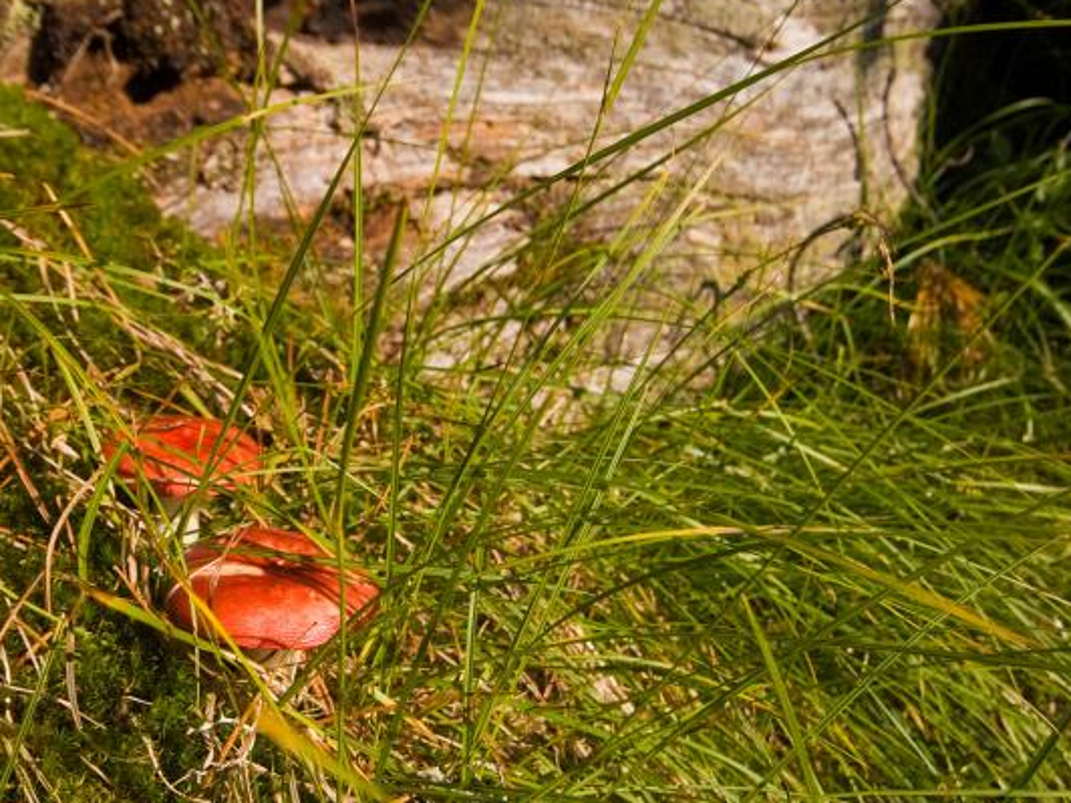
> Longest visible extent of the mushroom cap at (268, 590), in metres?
Roughly 0.063 metres.
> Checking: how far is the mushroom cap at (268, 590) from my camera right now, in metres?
Roughly 0.398 metres.
